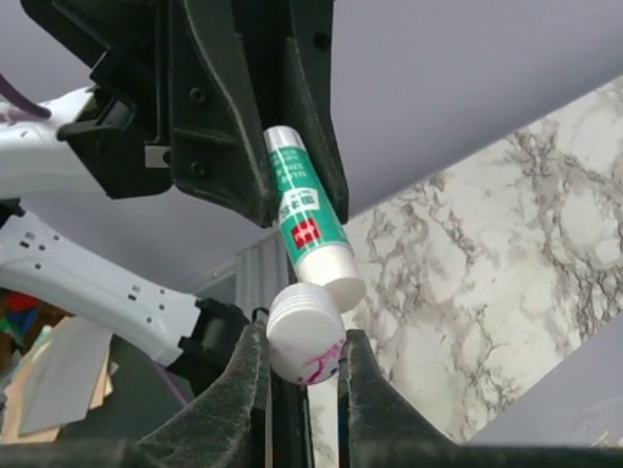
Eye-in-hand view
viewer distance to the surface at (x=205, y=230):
878 mm
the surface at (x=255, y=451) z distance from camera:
71 mm
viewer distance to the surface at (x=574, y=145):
668 mm
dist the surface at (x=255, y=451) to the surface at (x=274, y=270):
755 mm
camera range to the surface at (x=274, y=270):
824 mm
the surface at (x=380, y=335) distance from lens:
635 mm
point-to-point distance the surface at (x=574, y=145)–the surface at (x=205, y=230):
532 mm
